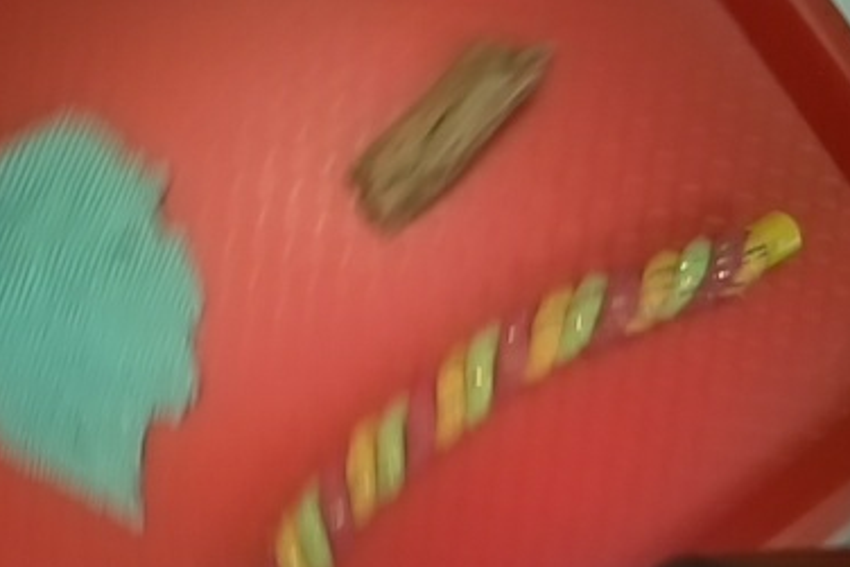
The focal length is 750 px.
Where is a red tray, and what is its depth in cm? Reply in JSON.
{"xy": [243, 7], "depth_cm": 20.4}
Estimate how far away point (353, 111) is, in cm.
20.5
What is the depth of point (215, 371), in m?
0.209
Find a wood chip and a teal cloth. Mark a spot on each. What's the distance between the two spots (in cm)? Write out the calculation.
Wood chip: pixel (428, 150), depth ~ 19.9 cm
Teal cloth: pixel (37, 269), depth ~ 20.5 cm
Offset in the image plane ~ 11.2 cm
Depth offset = 20.5 - 19.9 = 0.6 cm
Distance = sqrt(offset in the image plane**2 + depth offset**2) = sqrt(11.2**2 + 0.6**2) = 11.2 cm
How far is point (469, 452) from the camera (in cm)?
20.9
